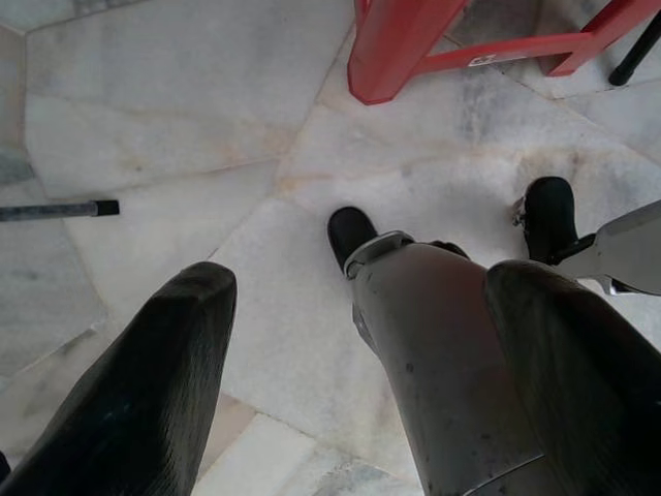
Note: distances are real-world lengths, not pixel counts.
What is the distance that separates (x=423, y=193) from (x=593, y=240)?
0.747 ft

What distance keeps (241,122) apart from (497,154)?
38.0 centimetres

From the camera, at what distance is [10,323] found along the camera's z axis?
626mm

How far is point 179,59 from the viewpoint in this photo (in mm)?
587

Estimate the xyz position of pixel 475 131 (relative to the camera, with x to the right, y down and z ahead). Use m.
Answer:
(0.207, -0.177, 0.612)

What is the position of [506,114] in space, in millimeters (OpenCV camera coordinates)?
(253, -203, 611)

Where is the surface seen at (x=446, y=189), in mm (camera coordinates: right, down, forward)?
(167, -93, 622)

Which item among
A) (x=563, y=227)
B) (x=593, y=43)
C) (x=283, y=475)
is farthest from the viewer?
(x=283, y=475)

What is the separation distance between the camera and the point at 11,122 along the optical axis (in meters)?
0.59

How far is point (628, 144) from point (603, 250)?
255mm

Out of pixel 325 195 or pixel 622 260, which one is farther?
pixel 325 195

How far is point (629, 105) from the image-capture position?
2.016 ft

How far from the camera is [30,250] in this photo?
2.009ft

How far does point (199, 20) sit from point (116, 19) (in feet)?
0.38

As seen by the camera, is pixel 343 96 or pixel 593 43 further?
pixel 343 96

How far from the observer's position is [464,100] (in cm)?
60.5

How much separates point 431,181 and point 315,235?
0.19m

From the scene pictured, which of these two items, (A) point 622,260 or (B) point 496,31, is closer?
(A) point 622,260

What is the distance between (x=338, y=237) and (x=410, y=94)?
0.762 feet

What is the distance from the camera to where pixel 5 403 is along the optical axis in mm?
644

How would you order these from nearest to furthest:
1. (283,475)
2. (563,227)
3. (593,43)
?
(593,43) < (563,227) < (283,475)

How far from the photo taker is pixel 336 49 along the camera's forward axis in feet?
1.93

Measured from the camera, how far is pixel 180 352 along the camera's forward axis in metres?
0.06
